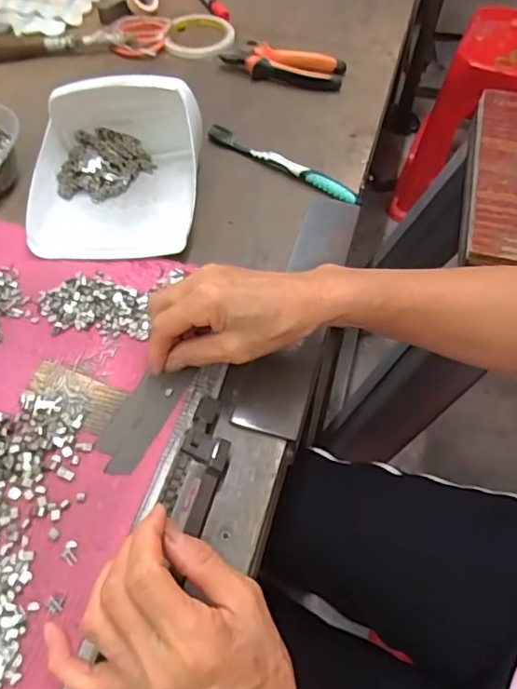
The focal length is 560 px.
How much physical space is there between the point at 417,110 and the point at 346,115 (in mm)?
1189

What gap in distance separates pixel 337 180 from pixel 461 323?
231mm

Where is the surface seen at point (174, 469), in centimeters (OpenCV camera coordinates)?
(-5.6, 8.0, 38.3)

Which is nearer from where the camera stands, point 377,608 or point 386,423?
point 377,608

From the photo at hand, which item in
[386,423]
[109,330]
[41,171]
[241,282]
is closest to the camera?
[241,282]

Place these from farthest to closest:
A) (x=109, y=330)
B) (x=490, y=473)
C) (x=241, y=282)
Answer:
(x=490, y=473)
(x=109, y=330)
(x=241, y=282)

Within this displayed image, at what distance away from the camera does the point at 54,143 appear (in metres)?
0.53

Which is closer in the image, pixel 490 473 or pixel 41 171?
pixel 41 171

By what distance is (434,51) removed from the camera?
1858mm

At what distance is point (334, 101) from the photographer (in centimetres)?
62.7

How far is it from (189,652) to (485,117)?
653 mm

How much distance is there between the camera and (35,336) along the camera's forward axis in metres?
0.45

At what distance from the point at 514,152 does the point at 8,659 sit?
668 mm

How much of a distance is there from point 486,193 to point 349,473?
1.087 feet

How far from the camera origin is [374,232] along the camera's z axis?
142.4 cm

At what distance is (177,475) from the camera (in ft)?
1.25

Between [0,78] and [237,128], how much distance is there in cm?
33.1

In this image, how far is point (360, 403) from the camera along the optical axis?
80.6 centimetres

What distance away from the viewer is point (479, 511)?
0.53m

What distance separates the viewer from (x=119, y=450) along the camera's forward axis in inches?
15.80

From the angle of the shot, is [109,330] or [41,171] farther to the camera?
[41,171]

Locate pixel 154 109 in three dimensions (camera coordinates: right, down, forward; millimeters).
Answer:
(-108, -245, 557)

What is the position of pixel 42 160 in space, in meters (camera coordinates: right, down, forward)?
(-0.206, -0.177, 0.516)
